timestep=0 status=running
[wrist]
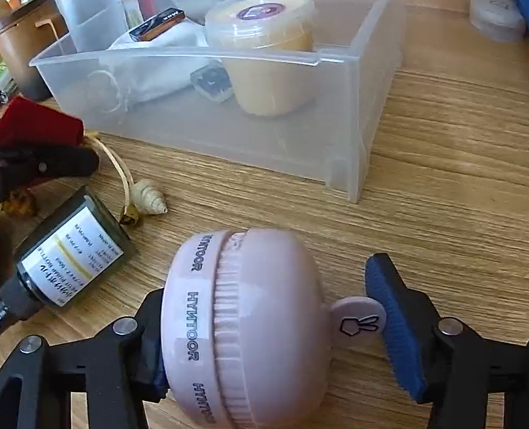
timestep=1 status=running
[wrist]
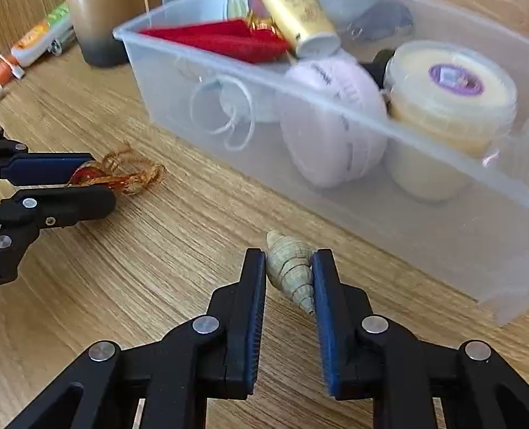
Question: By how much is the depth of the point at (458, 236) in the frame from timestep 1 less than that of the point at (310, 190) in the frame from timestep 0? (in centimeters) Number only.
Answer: 5.8

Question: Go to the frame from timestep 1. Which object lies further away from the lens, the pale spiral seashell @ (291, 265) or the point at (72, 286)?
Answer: point at (72, 286)

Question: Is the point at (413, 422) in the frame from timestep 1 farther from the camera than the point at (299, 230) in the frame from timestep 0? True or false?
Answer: False

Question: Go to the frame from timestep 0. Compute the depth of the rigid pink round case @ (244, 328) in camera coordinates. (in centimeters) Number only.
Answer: 7.1

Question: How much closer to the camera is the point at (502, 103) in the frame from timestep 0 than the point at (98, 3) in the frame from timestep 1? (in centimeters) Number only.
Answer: 3.9

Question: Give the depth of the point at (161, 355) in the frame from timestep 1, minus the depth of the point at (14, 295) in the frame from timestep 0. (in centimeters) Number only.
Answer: -5.4

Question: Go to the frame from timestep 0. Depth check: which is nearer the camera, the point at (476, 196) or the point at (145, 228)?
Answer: point at (476, 196)

